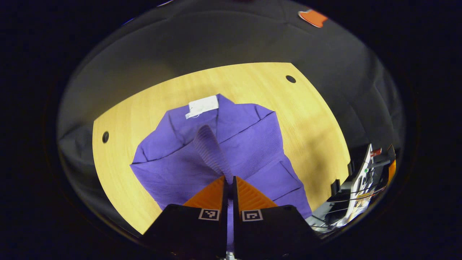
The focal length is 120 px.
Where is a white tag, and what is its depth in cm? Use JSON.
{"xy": [203, 105], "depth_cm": 34.7}
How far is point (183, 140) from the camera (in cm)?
31.0
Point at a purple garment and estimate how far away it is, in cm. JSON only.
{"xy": [249, 144], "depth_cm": 31.5}
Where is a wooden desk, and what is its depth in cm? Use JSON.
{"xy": [317, 119], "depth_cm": 38.8}
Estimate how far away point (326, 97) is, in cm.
60.8
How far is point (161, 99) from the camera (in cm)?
35.0
